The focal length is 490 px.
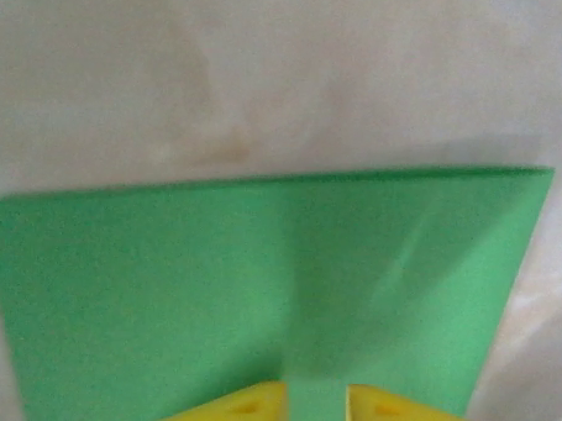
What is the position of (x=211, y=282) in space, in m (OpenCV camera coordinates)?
(-0.011, 0.012, 0.080)

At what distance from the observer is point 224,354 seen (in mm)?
87

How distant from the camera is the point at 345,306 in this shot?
95 millimetres

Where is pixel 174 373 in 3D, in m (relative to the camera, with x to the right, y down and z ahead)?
(-0.018, 0.029, 0.085)

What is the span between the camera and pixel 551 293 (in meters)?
0.124

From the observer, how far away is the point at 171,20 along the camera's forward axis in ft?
0.206

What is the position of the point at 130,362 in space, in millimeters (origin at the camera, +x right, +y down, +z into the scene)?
(-25, 25, 81)

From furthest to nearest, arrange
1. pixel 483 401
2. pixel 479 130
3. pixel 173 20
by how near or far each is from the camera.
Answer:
pixel 483 401, pixel 479 130, pixel 173 20

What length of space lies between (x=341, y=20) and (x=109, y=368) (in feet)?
0.214

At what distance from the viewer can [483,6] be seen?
80 millimetres

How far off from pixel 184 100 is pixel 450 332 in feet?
0.270

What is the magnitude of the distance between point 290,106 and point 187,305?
36 mm

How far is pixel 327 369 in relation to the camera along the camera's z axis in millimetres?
100

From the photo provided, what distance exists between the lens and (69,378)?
0.254 ft

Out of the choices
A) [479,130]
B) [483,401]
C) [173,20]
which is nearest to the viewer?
[173,20]

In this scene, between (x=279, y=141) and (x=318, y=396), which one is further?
(x=318, y=396)

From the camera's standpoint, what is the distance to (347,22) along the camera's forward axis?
72 millimetres

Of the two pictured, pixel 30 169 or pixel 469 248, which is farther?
pixel 469 248

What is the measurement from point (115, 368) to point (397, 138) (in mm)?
61

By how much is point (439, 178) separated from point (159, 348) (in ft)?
0.192

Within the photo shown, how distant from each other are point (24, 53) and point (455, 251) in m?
0.083

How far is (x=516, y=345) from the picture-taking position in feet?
0.419
